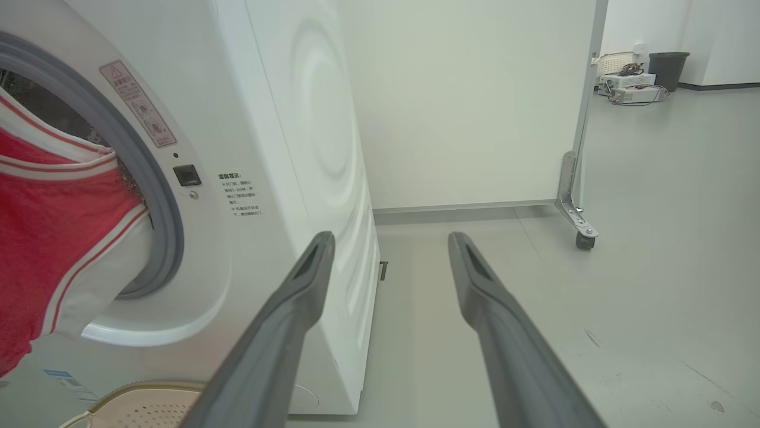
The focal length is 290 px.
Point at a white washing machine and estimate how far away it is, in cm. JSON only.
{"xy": [233, 63], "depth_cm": 23.3}
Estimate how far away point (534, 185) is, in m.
0.927
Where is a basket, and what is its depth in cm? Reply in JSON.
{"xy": [149, 405], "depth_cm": 49.2}
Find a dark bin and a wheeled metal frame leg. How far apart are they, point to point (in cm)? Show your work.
Dark bin: at (666, 61), depth ≈ 253.4 cm
Wheeled metal frame leg: at (586, 235), depth ≈ 79.8 cm
Offset across the image ≈ 266.7 cm
Depth offset = 253.4 - 79.8 = 173.6 cm
Straight-line distance = √(offset across the image² + depth offset²) = √(266.7² + 173.6²) = 318.2 cm
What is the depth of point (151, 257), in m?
0.367
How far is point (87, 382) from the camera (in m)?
0.534
